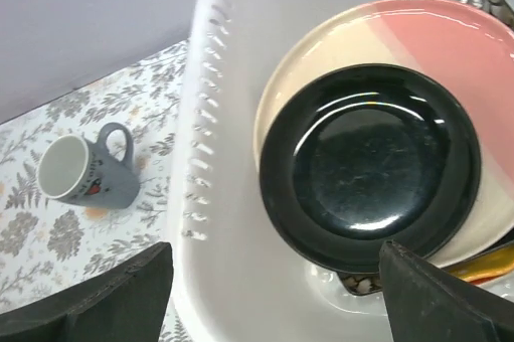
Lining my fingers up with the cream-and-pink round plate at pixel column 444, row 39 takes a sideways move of 0.121m to the right.
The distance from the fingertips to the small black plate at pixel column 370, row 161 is 0.153m.
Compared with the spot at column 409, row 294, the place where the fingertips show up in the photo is higher.
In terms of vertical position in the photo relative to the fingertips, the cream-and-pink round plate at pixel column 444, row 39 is further up.
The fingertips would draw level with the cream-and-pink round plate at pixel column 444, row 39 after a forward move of 0.194m.
